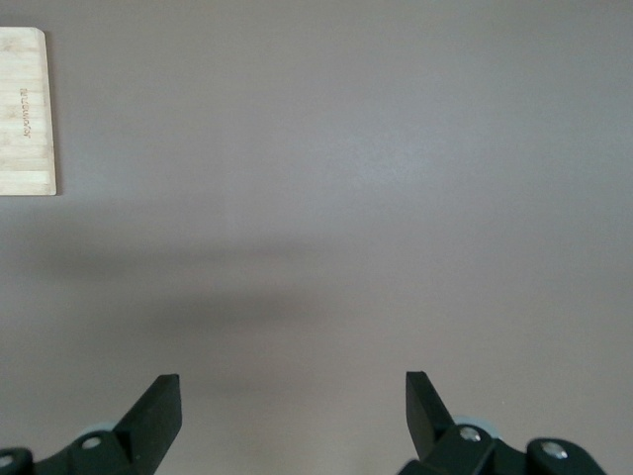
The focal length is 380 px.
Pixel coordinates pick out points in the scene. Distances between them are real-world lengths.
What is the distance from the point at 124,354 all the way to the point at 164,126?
367 mm

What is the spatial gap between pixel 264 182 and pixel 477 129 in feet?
1.08

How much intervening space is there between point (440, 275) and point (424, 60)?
32.4 cm

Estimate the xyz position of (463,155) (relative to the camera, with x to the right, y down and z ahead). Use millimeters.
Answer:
(218, -126, 577)

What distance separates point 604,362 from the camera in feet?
2.00

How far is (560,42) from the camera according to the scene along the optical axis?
55.8 centimetres

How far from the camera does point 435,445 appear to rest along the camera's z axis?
0.352 ft

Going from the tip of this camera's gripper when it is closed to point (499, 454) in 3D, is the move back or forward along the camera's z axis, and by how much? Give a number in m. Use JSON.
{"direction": "back", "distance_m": 0.063}

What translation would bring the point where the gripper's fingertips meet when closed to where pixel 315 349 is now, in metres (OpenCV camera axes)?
(0.004, 0.117, 0.447)

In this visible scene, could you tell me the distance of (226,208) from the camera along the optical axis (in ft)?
1.92

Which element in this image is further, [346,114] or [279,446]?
[279,446]

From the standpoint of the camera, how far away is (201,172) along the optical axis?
0.58 m

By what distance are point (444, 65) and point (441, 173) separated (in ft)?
0.52

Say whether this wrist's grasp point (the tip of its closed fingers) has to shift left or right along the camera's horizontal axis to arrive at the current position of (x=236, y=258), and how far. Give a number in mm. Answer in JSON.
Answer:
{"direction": "left", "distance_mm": 117}

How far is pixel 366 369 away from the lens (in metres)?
0.61

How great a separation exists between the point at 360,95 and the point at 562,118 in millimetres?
306

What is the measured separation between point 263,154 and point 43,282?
1.324ft

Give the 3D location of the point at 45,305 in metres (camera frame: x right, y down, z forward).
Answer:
(-0.436, 0.105, 0.603)

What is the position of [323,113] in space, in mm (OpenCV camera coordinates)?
(7, -188, 570)

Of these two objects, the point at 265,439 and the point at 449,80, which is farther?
the point at 265,439

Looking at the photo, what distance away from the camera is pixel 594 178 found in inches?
22.81

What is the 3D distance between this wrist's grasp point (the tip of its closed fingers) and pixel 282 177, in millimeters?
446

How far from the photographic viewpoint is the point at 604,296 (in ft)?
1.97

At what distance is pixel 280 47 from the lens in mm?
560
